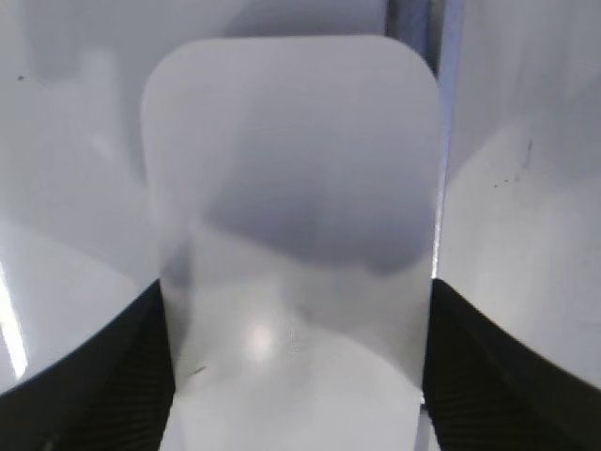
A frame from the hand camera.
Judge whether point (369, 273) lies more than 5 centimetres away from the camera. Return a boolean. true
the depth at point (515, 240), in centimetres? around 15.4 centimetres
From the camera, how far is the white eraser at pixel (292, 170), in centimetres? around 10.2 centimetres
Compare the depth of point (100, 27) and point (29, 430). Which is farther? point (100, 27)
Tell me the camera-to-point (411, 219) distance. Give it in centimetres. around 10.5 centimetres
